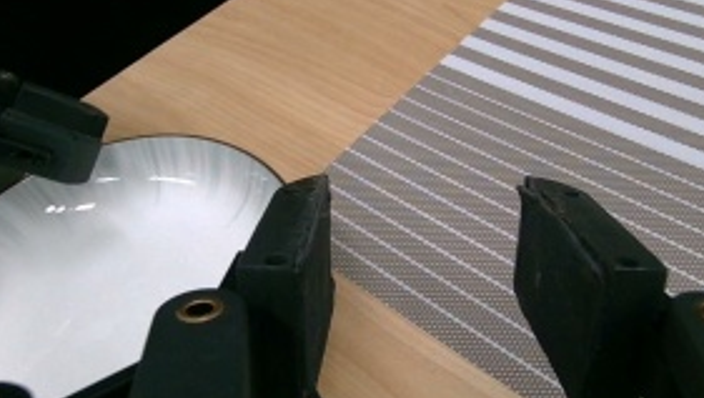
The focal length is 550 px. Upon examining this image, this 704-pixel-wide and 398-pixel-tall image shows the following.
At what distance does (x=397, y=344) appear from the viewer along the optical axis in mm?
234

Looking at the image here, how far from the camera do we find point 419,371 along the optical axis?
0.738 feet

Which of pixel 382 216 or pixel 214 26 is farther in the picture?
pixel 214 26

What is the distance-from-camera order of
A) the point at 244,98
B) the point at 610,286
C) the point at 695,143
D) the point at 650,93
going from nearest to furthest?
1. the point at 610,286
2. the point at 695,143
3. the point at 650,93
4. the point at 244,98

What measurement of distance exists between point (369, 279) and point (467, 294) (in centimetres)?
4.6

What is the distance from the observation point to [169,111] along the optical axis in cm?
36.1

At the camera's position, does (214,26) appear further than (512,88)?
Yes

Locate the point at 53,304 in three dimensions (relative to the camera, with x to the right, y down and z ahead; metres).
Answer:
(-0.137, 0.049, 0.257)

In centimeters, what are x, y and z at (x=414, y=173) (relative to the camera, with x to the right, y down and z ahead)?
(3.4, -1.3, 29.3)

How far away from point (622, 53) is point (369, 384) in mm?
249

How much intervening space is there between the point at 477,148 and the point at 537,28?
114 millimetres

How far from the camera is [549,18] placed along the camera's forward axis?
35.5 centimetres

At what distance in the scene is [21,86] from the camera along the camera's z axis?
10.53 inches

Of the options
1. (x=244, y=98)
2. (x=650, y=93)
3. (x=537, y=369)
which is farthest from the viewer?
(x=244, y=98)

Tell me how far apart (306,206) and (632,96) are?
273 millimetres

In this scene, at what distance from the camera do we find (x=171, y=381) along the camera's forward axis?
0.06 meters

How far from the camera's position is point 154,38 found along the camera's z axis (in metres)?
0.80

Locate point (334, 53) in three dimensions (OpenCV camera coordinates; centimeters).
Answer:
(-1.1, -9.8, 37.0)

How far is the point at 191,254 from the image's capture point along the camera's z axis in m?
0.26

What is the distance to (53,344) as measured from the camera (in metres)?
0.25

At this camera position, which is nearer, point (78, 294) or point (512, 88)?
point (78, 294)

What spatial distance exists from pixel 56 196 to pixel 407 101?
19.5cm

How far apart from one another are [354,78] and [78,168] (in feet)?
0.56
